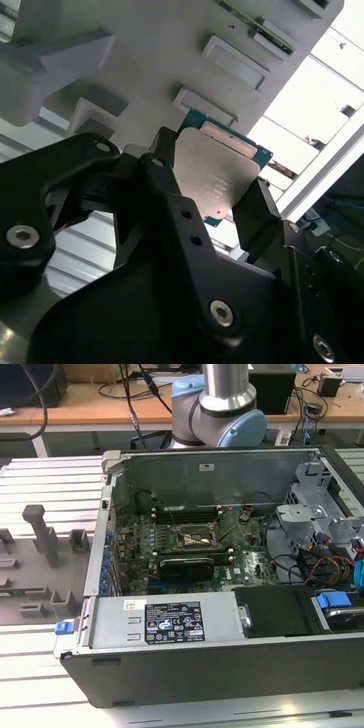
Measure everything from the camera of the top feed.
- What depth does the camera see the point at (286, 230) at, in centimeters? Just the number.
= 11.6
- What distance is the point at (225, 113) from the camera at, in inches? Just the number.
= 10.2
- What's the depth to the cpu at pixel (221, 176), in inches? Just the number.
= 5.8
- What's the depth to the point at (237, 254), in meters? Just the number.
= 0.365
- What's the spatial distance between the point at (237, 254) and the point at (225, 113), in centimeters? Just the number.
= 18.4
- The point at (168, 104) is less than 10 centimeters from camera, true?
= No
